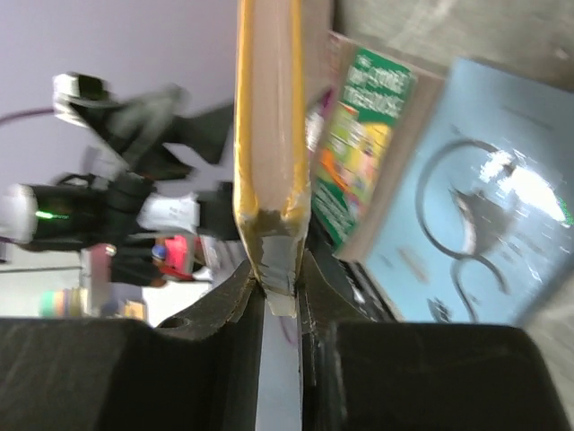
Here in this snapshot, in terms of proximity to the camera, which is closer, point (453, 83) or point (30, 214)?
point (453, 83)

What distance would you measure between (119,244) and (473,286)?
0.37 m

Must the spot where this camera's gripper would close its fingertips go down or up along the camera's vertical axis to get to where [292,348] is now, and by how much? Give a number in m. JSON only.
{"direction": "down", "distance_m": 0.198}

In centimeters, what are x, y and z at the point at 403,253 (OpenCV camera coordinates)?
(10.2, 3.7, 32.9)

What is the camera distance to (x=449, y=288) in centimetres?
27.9

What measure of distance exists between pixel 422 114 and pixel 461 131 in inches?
1.65

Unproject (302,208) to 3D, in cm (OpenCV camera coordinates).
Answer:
(0.2, -0.1, 6.9)

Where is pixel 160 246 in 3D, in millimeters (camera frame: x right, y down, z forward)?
(-566, 139, 1494)

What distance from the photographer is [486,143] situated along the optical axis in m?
0.25

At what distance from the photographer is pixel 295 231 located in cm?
7.4

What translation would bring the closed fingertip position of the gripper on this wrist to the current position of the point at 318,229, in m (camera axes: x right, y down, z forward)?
(0.040, 0.003, 0.340)

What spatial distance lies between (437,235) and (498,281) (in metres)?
0.06

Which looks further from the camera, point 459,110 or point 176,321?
point 459,110

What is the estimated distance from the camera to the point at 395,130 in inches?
12.23

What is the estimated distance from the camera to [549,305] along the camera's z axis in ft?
0.73

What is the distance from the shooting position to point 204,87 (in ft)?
2.30

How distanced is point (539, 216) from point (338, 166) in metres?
0.23

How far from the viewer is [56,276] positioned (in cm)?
274.2

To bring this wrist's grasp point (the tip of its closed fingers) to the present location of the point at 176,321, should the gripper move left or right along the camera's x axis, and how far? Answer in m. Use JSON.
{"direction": "left", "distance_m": 0.018}

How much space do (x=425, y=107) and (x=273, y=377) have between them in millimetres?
532

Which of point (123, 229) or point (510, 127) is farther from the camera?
point (123, 229)

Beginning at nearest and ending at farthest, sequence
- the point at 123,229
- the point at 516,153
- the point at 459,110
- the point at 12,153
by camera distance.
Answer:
1. the point at 516,153
2. the point at 459,110
3. the point at 123,229
4. the point at 12,153

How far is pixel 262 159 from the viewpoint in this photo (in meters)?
0.07

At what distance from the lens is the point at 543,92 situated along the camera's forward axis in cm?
21.7

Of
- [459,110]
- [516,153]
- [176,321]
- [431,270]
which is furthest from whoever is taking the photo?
[431,270]

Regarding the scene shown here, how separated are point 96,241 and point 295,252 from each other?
36.8 cm

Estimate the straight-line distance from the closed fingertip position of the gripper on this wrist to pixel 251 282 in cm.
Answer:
4.6
